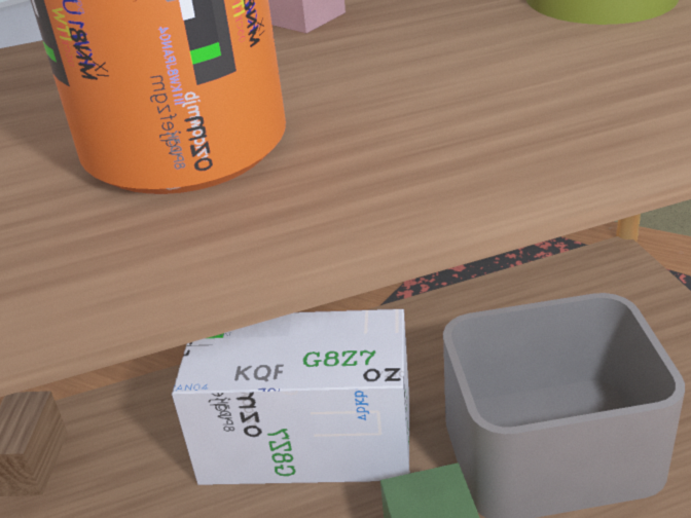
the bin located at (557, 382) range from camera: 21.5 in.
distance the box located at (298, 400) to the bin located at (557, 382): 7.0 in.
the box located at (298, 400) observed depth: 18.4 in.
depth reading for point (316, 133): 13.7 in.
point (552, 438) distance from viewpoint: 17.3 in.
